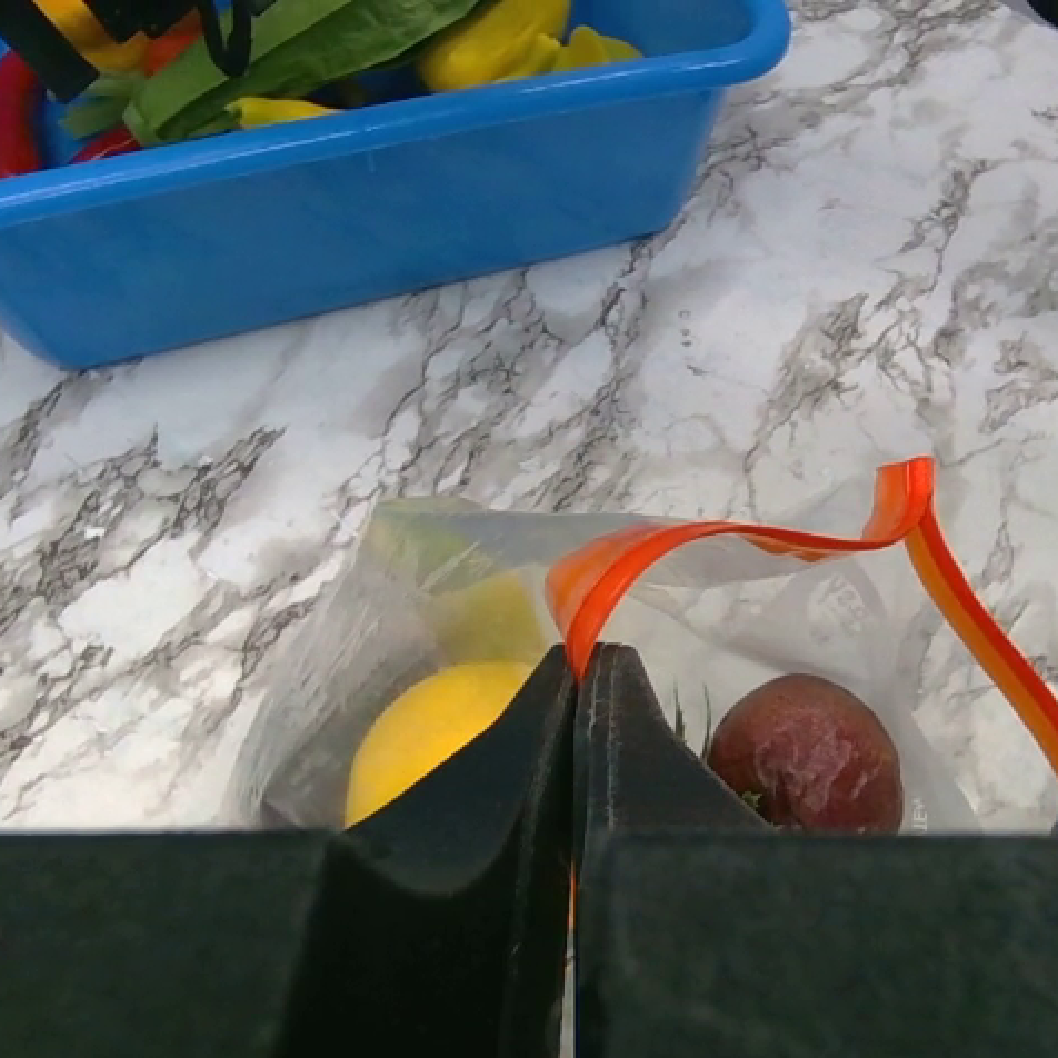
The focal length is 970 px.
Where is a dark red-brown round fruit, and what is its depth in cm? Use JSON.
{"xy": [803, 754], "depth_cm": 25.6}
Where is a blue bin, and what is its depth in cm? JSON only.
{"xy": [136, 254], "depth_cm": 38.9}
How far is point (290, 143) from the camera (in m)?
0.359
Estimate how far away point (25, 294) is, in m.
0.389
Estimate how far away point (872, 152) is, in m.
0.574
